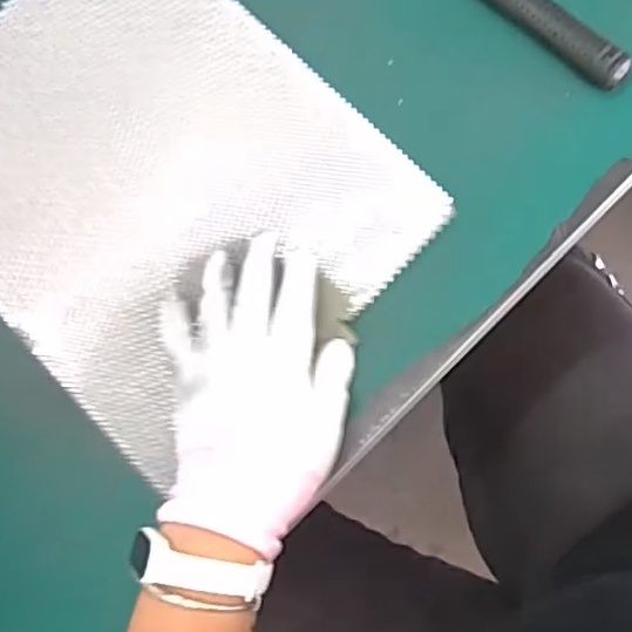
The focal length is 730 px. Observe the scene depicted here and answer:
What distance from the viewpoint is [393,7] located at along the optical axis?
1.557ft

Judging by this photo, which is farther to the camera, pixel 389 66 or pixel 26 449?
pixel 26 449

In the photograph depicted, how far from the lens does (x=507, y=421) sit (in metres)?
0.568

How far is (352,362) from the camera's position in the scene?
0.441 meters

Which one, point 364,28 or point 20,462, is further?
point 20,462

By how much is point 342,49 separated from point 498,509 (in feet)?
1.201

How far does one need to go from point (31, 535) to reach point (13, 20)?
39.1cm

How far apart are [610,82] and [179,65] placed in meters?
0.275

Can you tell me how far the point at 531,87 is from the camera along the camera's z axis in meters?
0.438

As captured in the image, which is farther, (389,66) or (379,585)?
(379,585)

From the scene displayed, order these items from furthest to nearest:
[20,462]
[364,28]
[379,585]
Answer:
[20,462] > [379,585] > [364,28]

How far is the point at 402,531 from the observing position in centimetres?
113.2

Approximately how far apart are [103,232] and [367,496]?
73.2cm

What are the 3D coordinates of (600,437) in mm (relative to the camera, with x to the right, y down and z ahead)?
(217, 92, 517)

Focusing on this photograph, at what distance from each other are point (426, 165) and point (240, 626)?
28.0cm

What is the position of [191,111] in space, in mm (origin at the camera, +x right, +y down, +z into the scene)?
(-73, -128, 511)

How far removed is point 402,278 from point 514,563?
27.9 cm

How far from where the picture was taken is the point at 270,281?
45.1cm

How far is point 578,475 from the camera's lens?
20.39 inches

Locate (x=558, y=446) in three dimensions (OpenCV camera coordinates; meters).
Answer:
(0.188, 0.100, 0.529)

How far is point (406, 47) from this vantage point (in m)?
0.469

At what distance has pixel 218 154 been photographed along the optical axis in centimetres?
50.1

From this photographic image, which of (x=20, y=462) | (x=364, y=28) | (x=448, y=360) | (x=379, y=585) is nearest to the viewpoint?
(x=448, y=360)
